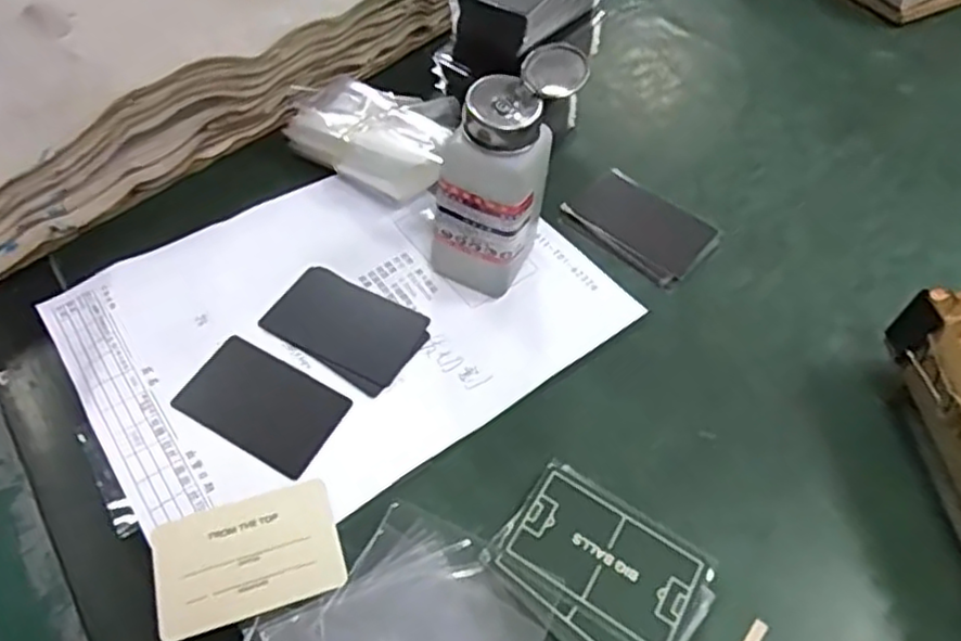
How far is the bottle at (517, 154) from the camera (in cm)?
43.4
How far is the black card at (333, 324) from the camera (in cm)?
45.1
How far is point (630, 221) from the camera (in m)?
0.499
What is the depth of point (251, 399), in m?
0.403
